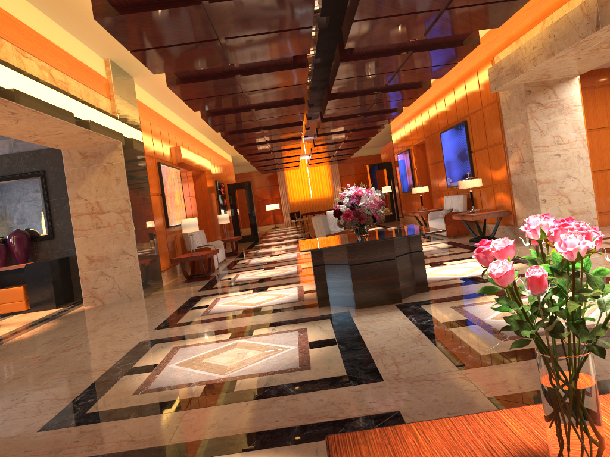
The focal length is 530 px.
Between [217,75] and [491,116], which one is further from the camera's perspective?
[491,116]

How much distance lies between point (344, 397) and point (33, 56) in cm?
561

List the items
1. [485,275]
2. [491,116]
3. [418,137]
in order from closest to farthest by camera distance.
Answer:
[485,275], [491,116], [418,137]

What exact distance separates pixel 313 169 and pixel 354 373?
98.3 feet

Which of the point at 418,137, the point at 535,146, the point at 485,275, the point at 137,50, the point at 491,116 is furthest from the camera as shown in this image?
the point at 418,137

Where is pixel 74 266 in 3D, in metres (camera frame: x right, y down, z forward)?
(-4.42, 1.14, 10.13)

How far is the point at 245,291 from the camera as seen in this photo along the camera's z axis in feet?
27.3

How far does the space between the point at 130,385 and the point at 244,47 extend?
13.9 feet

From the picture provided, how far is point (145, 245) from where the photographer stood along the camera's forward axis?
959 centimetres

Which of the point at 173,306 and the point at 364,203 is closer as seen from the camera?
the point at 364,203

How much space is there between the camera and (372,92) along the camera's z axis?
35.8 ft

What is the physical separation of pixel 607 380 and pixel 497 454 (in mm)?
2093

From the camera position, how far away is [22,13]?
6.31 m

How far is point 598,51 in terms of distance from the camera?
7180 millimetres

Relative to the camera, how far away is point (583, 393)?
3.74 ft

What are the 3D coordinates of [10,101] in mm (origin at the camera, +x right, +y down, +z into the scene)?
(-3109, -1119, 5571)

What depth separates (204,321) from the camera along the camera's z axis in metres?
6.34

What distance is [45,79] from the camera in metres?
6.68

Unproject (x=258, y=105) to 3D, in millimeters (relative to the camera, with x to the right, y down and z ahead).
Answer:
(-946, -2099, 10813)

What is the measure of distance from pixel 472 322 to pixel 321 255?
208 centimetres

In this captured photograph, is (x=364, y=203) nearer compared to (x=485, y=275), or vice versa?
(x=364, y=203)

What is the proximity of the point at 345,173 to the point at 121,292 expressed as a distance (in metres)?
25.3

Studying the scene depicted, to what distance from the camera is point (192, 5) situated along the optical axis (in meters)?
5.09
